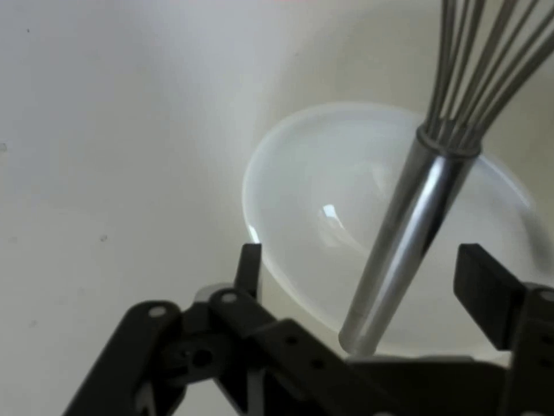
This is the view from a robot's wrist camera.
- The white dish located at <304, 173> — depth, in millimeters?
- 210 millimeters
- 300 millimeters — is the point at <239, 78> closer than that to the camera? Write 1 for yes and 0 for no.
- 1
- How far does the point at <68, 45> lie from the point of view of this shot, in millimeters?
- 172 millimeters
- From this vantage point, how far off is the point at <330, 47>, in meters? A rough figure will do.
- 0.18 meters
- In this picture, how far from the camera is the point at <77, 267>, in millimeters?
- 193 millimeters
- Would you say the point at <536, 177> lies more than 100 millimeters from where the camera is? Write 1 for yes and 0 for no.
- 1
